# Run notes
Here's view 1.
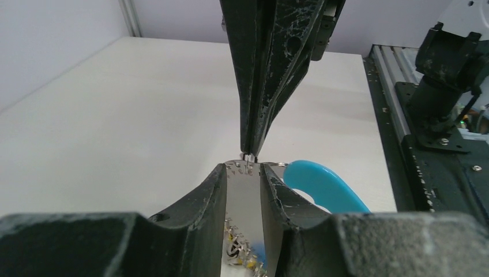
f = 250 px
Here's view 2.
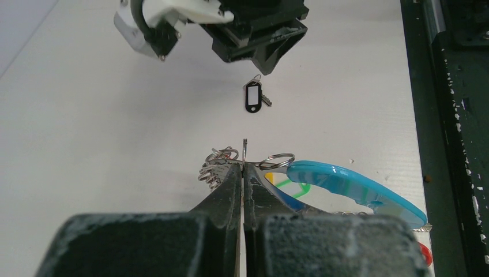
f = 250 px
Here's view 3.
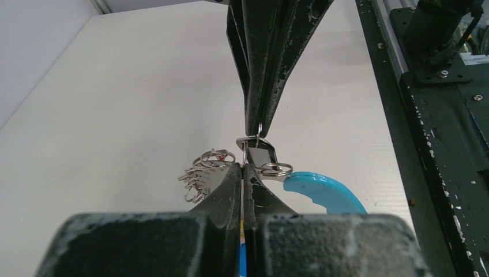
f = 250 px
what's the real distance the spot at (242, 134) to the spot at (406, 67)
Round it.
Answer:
0.28 meters
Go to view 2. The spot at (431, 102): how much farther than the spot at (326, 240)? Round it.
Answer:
0.28 meters
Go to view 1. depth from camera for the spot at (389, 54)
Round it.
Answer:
0.63 meters
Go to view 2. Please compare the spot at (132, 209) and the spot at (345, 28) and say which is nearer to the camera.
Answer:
The spot at (132, 209)
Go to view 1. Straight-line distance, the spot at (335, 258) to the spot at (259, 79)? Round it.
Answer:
0.12 meters
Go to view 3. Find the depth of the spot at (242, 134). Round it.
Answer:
0.38 meters
